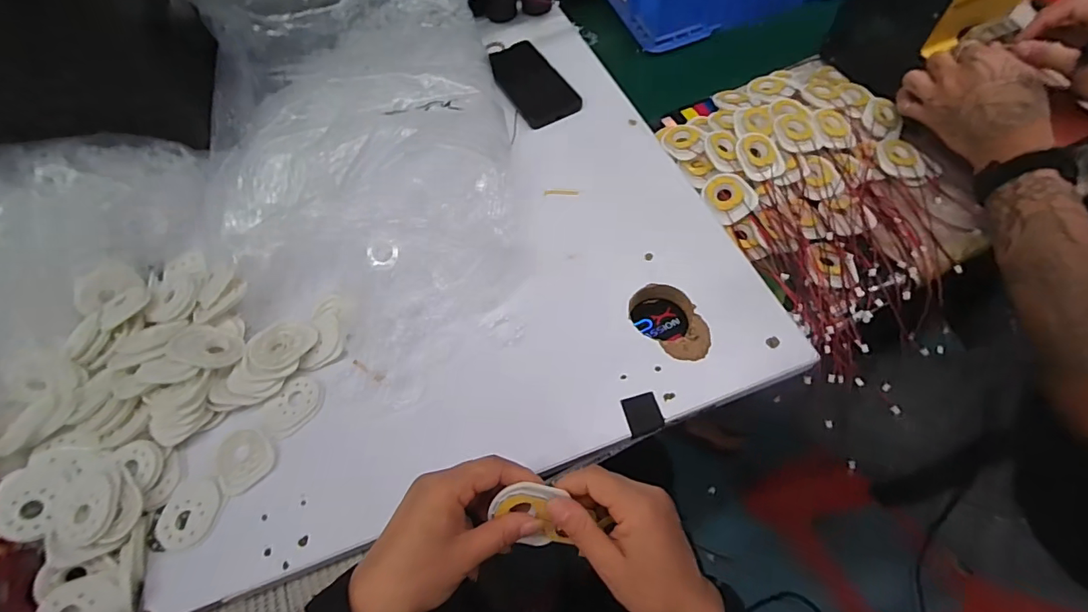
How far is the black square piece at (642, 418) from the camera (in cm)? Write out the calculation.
Edges: (637, 395), (649, 434)
Real span across the line of sight: about 3.6 cm
Span in the image = sqrt((649 - 637)^2 + (434 - 395)^2) = 41 px
Focal length: about 480 px
Depth = focal length * real span / span in the image = 480 * 3.6 / 41 = 42.1 cm
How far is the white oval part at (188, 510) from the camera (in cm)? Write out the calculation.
Edges: (210, 478), (167, 551)
Real span across the line of sight: about 7.2 cm
Span in the image = sqrt((210 - 167)^2 + (551 - 478)^2) = 85 px
Depth = focal length * real span / span in the image = 480 * 7.2 / 85 = 40.7 cm
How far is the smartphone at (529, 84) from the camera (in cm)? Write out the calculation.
Edges: (506, 48), (561, 119)
Real span across the line of sight: about 12.1 cm
Span in the image = sqrt((561 - 506)^2 + (119 - 48)^2) = 90 px
Depth = focal length * real span / span in the image = 480 * 12.1 / 90 = 64.5 cm
